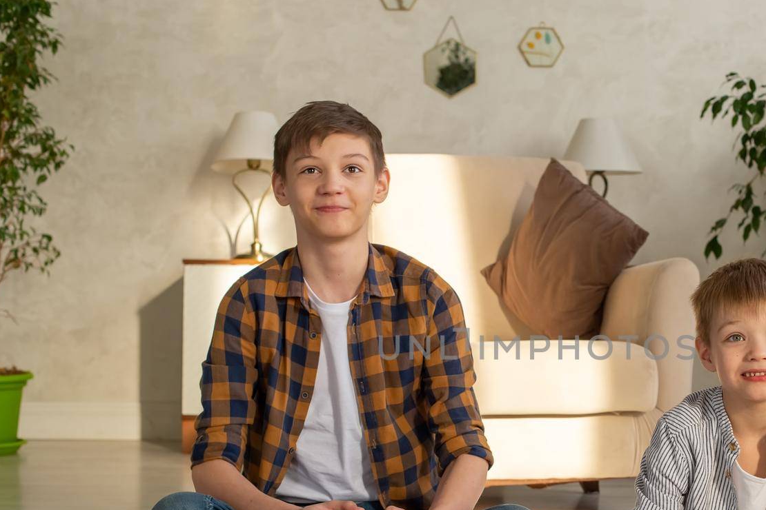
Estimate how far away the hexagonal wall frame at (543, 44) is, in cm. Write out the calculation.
Opposite edges: (517, 46), (564, 46)
Actual size: about 17.3 cm
Apparent size = 564 - 517 = 47 px
Focal length: about 1070 px
Depth = focal length * actual size / apparent size = 1070 * 17.3 / 47 = 393.9 cm
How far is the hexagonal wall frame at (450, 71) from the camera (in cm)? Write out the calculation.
Opposite edges: (450, 37), (450, 97)
Actual size: about 21.8 cm
Apparent size = 97 - 37 = 60 px
Depth = focal length * actual size / apparent size = 1070 * 21.8 / 60 = 388.8 cm
